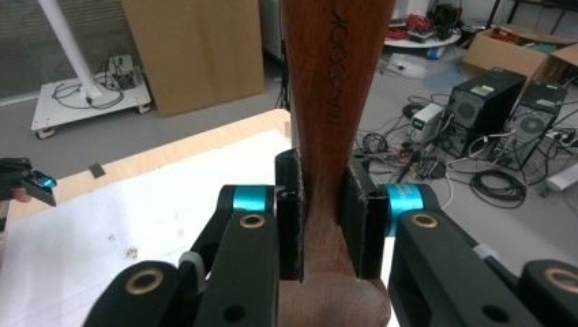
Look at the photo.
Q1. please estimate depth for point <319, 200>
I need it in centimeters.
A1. 9.3 cm

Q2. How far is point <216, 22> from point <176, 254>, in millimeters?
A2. 1630 mm

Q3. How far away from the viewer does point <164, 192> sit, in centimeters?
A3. 53.6 cm

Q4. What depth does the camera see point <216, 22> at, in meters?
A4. 1.729 m

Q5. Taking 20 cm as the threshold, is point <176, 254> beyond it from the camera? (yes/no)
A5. yes

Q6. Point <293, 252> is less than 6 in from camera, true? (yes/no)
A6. yes

